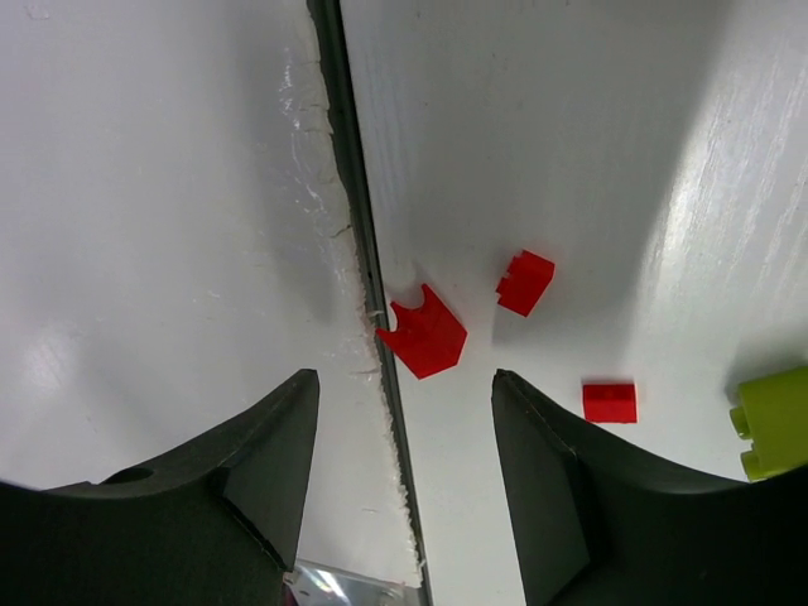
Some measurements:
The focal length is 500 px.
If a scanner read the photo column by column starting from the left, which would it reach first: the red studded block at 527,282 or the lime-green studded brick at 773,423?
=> the red studded block
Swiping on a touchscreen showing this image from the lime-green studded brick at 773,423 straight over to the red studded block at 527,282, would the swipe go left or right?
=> left
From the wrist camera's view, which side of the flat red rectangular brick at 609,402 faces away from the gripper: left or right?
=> right
